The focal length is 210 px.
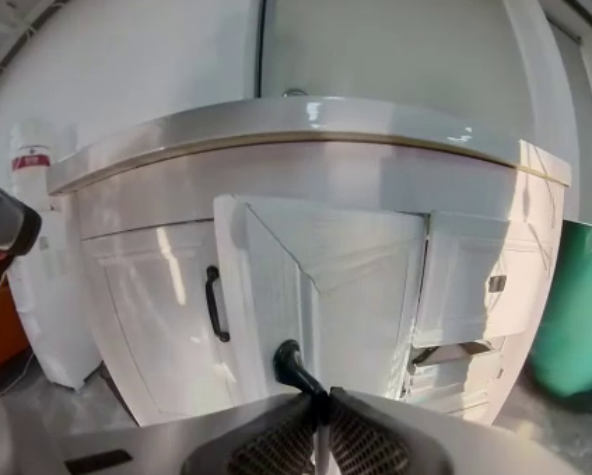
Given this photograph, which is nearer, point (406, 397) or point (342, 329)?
point (342, 329)

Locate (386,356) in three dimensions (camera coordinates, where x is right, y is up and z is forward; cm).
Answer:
(14.7, -19.2, 28.8)

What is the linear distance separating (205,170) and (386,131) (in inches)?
9.27

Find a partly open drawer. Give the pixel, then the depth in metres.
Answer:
(458, 352), 0.292 metres

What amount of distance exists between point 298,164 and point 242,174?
7.3cm

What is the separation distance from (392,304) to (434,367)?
0.19 meters

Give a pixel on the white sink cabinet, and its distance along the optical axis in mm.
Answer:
(297,154), 268 mm

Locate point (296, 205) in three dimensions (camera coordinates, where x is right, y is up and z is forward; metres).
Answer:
(0.000, 0.040, 0.268)

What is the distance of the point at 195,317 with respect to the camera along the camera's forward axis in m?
0.31

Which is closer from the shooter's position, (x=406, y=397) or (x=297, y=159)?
(x=297, y=159)

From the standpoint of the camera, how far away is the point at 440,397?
0.994 ft

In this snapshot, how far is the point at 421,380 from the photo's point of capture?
0.991 ft

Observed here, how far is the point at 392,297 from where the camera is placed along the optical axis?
0.27 m

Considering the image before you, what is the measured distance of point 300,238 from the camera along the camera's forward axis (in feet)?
0.83

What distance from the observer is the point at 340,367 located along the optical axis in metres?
0.28

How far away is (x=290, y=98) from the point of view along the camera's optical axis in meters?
0.24

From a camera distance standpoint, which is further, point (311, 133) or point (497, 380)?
point (497, 380)

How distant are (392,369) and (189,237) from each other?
389 mm

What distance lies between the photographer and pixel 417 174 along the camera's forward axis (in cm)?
25.4
